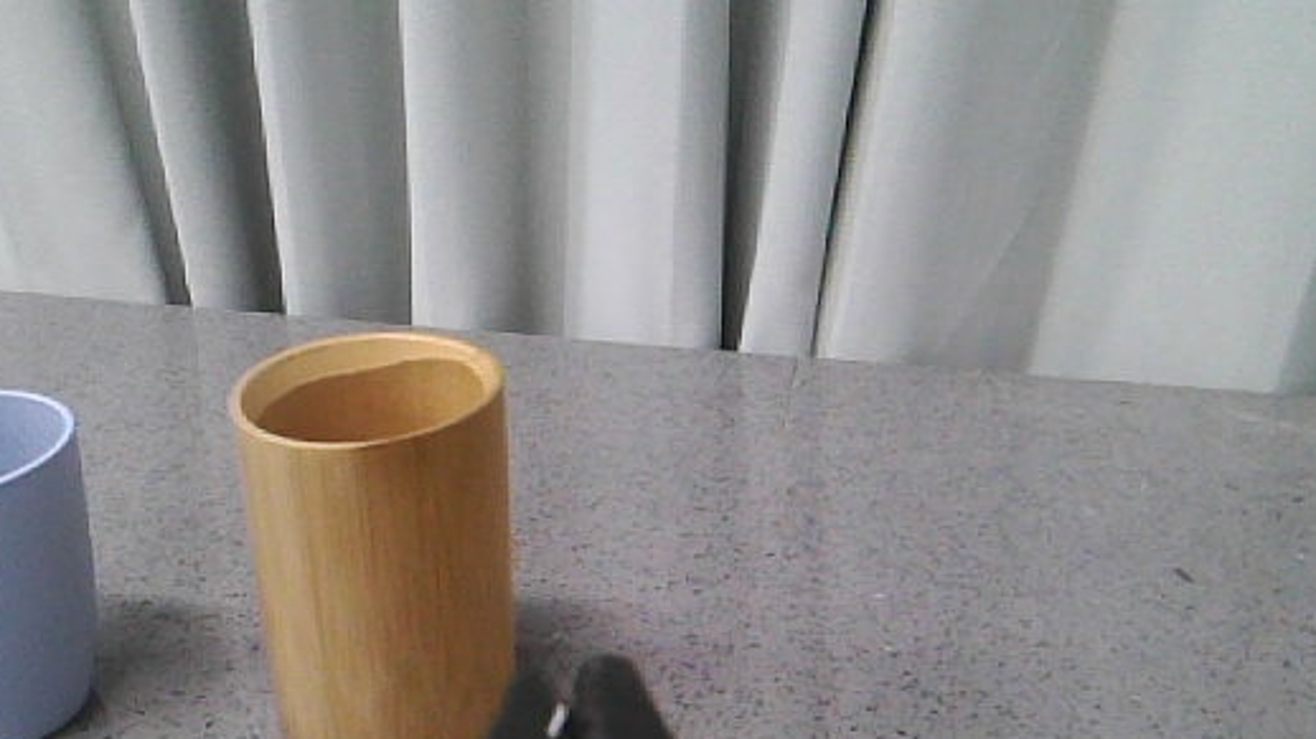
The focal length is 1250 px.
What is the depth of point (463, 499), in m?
0.36
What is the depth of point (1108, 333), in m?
0.69
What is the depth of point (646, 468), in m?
0.59
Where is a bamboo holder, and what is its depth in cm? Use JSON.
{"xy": [410, 587], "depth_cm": 35.7}
